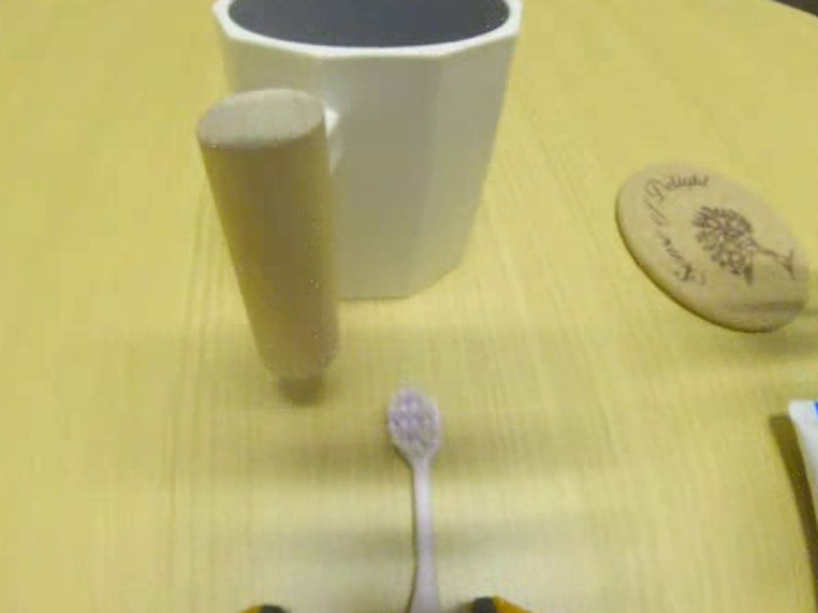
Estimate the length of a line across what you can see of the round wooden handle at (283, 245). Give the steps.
Real span ~ 2.1 cm
Edges: (229, 251), (332, 240)
Apparent span = sqrt((332 - 229)**2 + (251 - 240)**2) = 104 px
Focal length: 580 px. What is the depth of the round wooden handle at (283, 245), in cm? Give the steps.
Depth = focal length * real span / apparent span = 580 * 2.1 / 104 = 11.7 cm
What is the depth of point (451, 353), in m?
0.194
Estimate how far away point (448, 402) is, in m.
0.185
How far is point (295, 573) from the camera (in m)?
0.159
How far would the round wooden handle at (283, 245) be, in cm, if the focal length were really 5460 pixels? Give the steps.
Depth = focal length * real span / apparent span = 5460 * 2.1 / 104 = 110.2 cm
